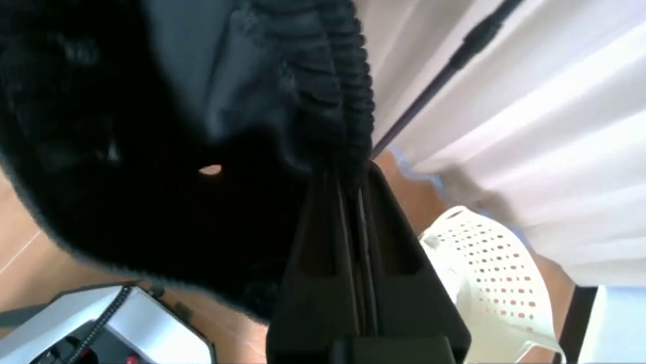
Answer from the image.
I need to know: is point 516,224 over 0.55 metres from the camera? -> yes
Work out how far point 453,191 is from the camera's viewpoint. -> roughly 1.26 metres
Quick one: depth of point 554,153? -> roughly 0.83 metres
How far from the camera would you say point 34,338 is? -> roughly 0.74 metres
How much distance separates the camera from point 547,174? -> roughly 0.93 metres
